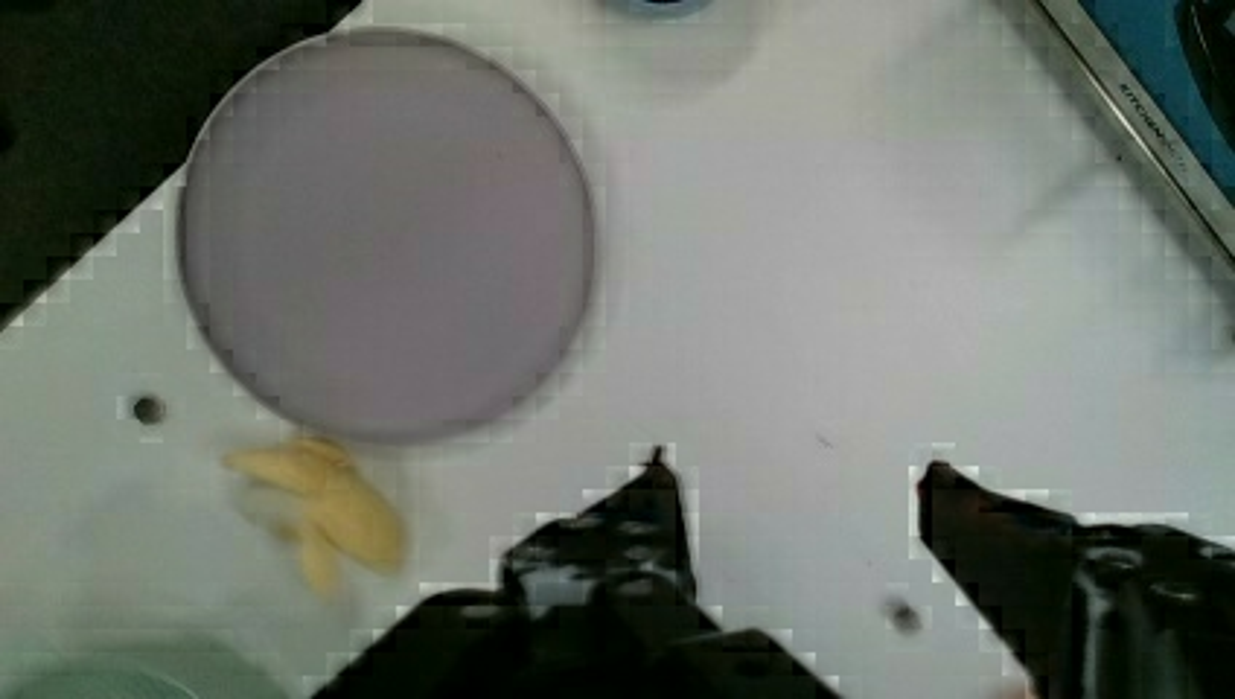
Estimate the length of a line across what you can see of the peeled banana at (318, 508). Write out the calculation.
Physical span ≈ 9.2 cm
Edges: (265, 446), (371, 570)
Apparent span = √((371 - 265)² + (570 - 446)²) = 163 px
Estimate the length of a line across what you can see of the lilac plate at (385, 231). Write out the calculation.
Physical span ≈ 22.8 cm
Edges: (179, 234), (592, 234)
Apparent span = 592 - 179 = 413 px
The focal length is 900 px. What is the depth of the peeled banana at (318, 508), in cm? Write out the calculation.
Distance = focal length · physical span / apparent span = 900 · 9.2 / 163 = 50.8 cm
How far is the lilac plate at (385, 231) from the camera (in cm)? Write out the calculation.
Distance = focal length · physical span / apparent span = 900 · 22.8 / 413 = 49.7 cm
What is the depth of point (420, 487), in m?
0.511
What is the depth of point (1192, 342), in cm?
51.2
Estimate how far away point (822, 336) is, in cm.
50.9
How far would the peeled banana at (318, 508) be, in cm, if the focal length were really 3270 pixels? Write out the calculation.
Distance = focal length · physical span / apparent span = 3270 · 9.2 / 163 = 184.6 cm
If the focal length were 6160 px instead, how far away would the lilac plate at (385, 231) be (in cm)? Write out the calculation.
Distance = focal length · physical span / apparent span = 6160 · 22.8 / 413 = 340.1 cm
